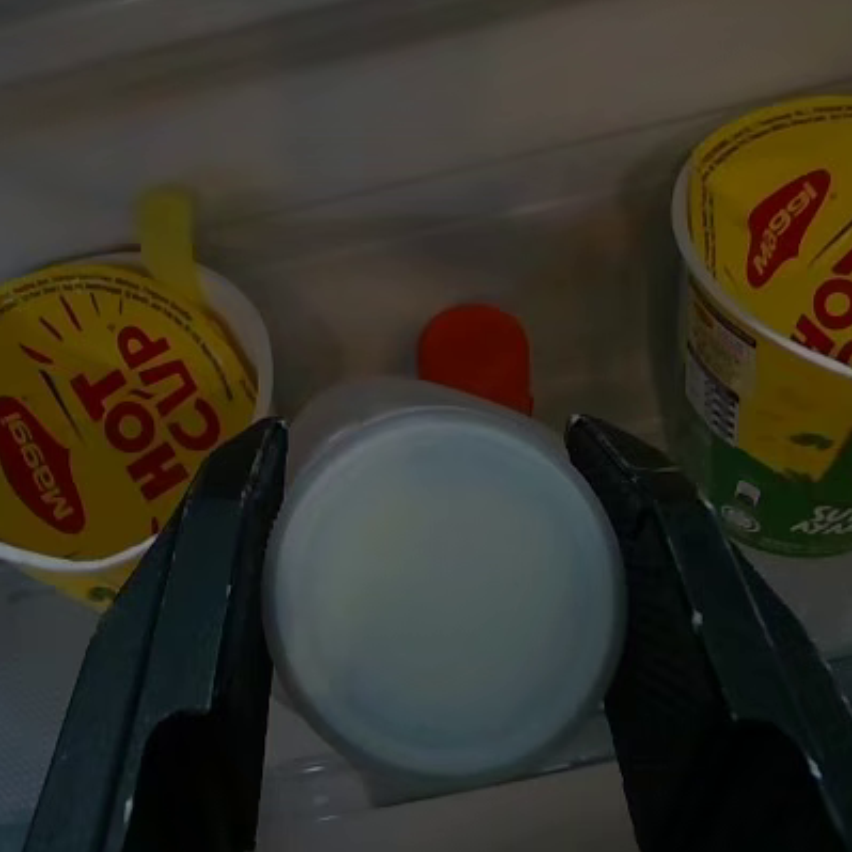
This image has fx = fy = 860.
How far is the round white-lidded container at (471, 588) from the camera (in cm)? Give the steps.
Real size: about 3.4 cm
Opposite edges: (270, 555), (624, 614)
Apparent size = sqrt((624 - 270)^2 + (614 - 555)^2) = 359 px
Depth = focal length * real size / apparent size = 860 * 3.4 / 359 = 8.1 cm
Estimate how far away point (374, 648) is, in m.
0.080
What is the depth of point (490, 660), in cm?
8.0
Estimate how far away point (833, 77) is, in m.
0.206
